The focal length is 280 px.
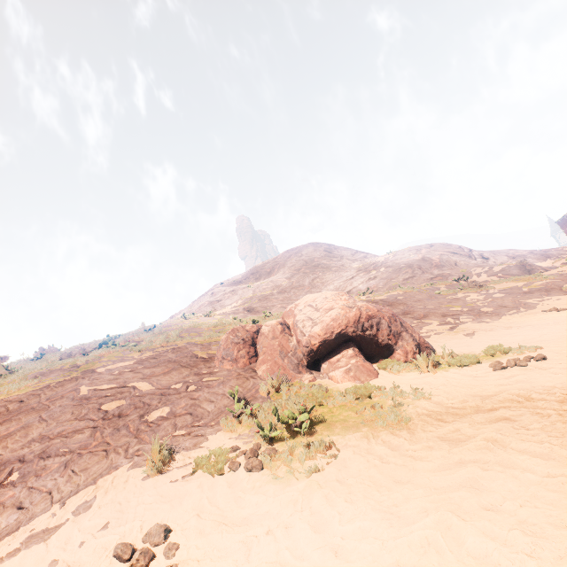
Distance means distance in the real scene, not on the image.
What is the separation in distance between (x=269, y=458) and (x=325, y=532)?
1.61m

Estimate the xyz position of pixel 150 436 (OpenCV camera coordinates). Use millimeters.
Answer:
(-2397, 2748, 5098)

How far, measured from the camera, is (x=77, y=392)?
668 cm

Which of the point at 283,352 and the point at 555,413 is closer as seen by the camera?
the point at 555,413

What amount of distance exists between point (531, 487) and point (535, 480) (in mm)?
139

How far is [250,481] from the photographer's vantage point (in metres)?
3.44

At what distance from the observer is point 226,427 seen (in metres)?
4.92

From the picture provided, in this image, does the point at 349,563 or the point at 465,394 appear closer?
the point at 349,563

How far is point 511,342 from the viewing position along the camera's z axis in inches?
261

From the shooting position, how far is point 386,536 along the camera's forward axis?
2.11 meters

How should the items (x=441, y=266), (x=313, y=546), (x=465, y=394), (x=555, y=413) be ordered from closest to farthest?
(x=313, y=546)
(x=555, y=413)
(x=465, y=394)
(x=441, y=266)

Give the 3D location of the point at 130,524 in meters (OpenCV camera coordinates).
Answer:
(-1.71, 2.69, 3.17)

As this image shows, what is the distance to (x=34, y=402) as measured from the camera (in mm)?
6371

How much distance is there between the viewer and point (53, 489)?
414 cm

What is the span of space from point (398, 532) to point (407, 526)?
87 millimetres

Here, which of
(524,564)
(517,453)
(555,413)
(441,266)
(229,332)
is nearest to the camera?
(524,564)

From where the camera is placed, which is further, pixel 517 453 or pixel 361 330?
pixel 361 330

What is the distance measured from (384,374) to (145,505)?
4866mm

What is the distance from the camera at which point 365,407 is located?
15.4 feet

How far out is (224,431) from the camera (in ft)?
16.1

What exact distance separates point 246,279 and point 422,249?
78.9 ft

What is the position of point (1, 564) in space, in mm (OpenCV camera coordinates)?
(-3017, 3008, 3031)

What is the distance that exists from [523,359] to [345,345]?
133 inches
